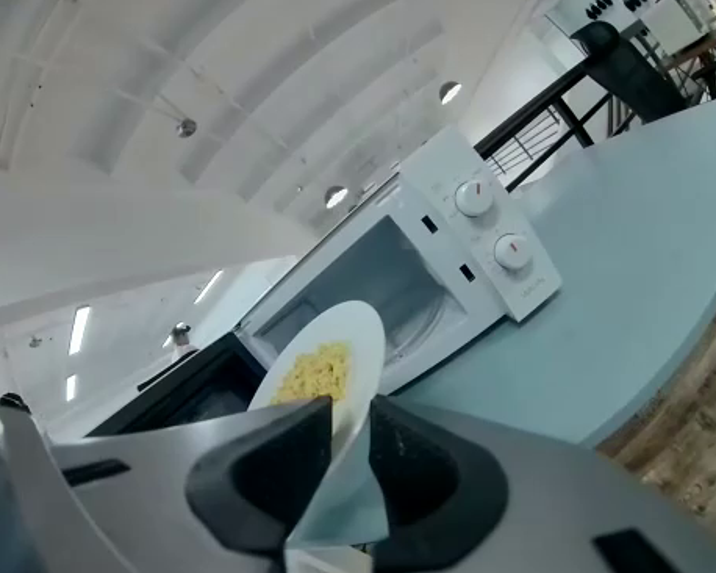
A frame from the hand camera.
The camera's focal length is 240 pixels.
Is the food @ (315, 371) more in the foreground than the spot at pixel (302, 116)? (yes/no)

Yes

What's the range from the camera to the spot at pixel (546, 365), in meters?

0.208 m

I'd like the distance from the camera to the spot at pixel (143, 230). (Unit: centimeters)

192.3 cm

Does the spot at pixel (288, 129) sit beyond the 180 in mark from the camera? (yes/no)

No

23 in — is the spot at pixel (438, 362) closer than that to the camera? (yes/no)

Yes

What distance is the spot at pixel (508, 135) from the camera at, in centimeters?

86.6 cm

